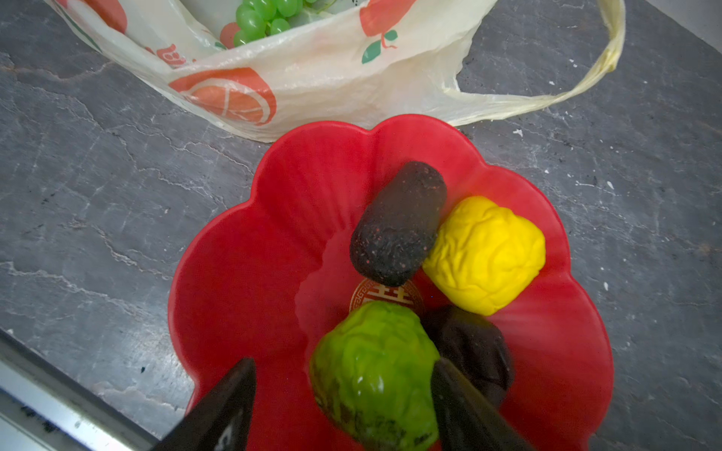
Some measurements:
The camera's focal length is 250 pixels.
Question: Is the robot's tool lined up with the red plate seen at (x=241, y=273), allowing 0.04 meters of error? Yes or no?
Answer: No.

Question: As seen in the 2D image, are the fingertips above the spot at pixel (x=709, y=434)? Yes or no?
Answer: Yes.

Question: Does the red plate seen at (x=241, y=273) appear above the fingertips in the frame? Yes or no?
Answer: Yes.

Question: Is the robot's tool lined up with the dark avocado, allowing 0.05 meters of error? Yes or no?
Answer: Yes.

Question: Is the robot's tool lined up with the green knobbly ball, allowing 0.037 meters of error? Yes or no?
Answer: Yes.

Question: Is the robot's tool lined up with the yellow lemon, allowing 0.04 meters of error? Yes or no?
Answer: No.

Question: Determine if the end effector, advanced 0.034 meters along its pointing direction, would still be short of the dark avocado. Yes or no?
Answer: Yes.

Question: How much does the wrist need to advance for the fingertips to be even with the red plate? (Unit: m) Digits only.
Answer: 0.061

